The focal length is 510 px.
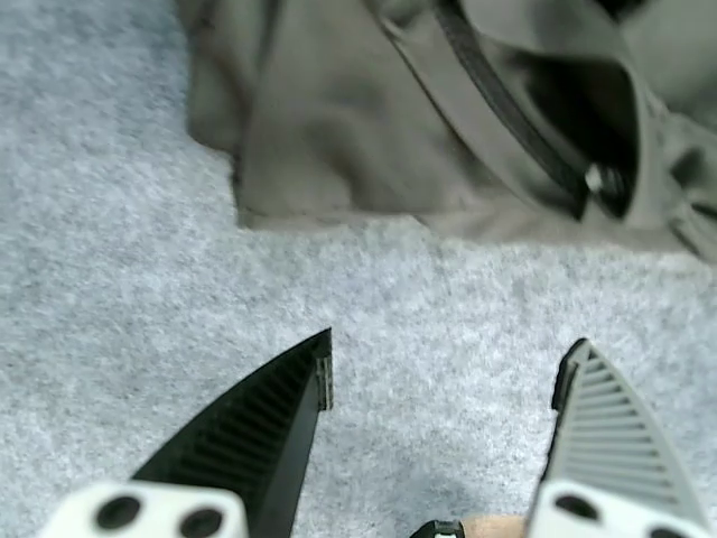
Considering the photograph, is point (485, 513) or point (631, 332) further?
point (485, 513)

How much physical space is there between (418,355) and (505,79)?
108mm

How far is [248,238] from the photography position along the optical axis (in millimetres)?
179

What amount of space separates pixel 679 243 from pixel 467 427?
11.3cm

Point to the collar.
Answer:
(503, 102)

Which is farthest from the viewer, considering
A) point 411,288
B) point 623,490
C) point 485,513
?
point 485,513

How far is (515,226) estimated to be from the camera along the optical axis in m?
0.17

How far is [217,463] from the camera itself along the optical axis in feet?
0.28

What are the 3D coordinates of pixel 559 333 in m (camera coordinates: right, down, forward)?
(0.083, 0.027, 0.201)

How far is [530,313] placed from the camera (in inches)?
7.67

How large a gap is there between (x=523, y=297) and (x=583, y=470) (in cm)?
11.5

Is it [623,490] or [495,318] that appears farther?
[495,318]

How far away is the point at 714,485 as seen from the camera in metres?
0.25

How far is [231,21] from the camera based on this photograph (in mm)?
140

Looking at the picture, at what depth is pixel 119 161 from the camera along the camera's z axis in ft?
0.54

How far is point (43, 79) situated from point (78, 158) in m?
0.03

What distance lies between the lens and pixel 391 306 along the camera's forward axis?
19.3 centimetres

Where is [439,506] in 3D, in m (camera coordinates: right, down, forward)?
(0.045, 0.120, 0.254)
